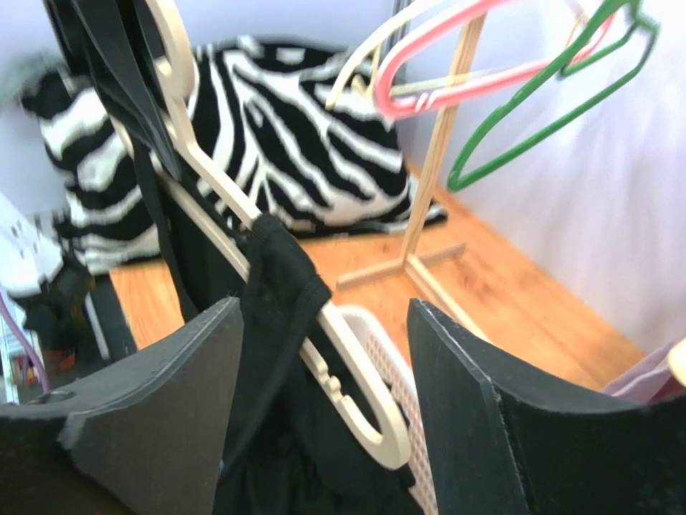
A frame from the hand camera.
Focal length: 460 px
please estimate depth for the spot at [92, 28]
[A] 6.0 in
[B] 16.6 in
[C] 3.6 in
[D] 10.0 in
[D] 10.0 in
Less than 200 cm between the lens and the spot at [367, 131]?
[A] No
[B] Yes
[B] Yes
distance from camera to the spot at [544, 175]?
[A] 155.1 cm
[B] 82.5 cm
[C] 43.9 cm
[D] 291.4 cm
[B] 82.5 cm
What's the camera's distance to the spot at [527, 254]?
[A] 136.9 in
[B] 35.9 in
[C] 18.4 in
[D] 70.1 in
[B] 35.9 in
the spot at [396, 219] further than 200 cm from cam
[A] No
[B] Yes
[A] No
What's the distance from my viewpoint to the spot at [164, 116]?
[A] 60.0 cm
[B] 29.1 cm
[B] 29.1 cm
